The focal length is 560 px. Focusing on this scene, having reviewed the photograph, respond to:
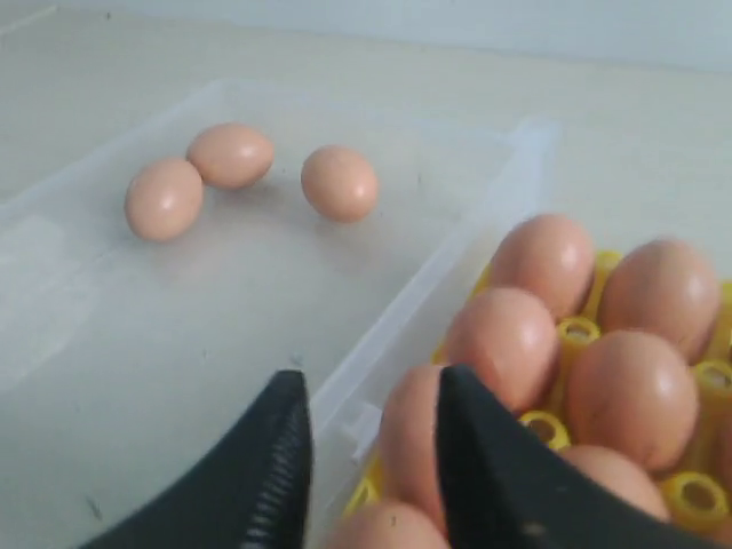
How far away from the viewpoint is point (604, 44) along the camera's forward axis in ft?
1.565

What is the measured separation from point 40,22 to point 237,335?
0.696m

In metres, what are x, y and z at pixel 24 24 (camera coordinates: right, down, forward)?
(-0.461, -0.311, 0.772)

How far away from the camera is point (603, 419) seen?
184 mm

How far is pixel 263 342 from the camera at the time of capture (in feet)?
0.988

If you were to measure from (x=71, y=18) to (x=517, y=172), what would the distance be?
735mm

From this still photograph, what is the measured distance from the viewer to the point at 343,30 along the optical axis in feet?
1.945

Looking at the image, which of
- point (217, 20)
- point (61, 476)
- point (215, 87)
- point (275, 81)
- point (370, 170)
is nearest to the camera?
point (61, 476)

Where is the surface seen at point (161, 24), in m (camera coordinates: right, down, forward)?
(-0.252, -0.285, 0.709)

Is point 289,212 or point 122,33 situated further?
point 122,33

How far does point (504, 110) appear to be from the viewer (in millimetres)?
456

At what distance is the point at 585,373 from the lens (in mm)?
193

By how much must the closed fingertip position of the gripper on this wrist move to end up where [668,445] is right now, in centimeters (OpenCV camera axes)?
(9.4, 2.7, 5.9)

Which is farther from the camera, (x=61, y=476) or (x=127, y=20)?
(x=127, y=20)

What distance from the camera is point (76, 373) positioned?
30.0 cm

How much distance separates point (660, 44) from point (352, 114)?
0.279 metres

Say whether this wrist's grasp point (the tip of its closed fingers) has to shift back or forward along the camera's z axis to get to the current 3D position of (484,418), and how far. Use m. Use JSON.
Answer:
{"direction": "back", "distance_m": 0.035}

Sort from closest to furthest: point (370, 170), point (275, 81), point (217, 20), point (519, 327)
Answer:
point (519, 327), point (370, 170), point (275, 81), point (217, 20)

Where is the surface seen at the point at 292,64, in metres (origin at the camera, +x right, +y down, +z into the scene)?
(-0.073, -0.192, 0.574)

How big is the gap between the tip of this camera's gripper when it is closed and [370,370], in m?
0.086

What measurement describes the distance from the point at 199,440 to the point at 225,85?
0.798ft

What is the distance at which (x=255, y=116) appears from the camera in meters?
0.401

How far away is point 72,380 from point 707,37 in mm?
495

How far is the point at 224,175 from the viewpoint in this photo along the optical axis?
0.371m

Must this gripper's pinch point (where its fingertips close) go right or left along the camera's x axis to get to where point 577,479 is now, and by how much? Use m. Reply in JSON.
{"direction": "right", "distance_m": 0.024}

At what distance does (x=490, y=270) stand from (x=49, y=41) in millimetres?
695
